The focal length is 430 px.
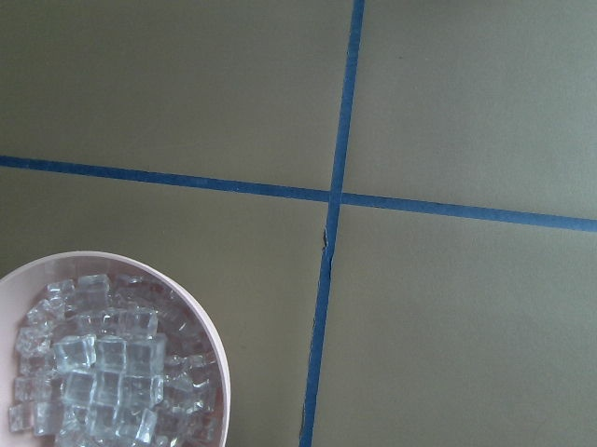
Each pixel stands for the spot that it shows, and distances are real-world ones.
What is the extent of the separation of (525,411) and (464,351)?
6.8 centimetres

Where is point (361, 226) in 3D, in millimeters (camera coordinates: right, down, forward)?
(54, 4, 379)

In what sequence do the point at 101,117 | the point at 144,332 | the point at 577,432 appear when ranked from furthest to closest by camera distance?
the point at 101,117 → the point at 577,432 → the point at 144,332

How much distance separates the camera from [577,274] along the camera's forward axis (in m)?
0.36

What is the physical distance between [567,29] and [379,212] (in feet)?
0.77

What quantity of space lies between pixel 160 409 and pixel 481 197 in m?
0.31

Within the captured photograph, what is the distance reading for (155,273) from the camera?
290 mm

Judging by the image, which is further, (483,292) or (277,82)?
(277,82)

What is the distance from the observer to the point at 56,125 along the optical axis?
408mm

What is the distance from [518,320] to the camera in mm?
364

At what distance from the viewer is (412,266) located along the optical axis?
373 mm

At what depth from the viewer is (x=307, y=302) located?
0.38 m

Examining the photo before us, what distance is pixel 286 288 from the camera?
1.243 feet

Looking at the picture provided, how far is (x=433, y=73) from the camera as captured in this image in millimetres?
387

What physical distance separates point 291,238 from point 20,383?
0.25 meters

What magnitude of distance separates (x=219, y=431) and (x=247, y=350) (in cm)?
9.0

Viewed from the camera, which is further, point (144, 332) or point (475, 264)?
point (475, 264)

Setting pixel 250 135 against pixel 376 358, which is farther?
pixel 250 135

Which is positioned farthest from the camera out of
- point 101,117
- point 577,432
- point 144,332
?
point 101,117

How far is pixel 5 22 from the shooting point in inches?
16.62

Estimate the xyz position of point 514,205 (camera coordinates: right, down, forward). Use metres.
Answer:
(0.185, -0.014, 0.372)

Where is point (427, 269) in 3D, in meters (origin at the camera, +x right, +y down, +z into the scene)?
(0.110, 0.041, 0.372)

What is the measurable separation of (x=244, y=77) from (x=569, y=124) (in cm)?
29.1
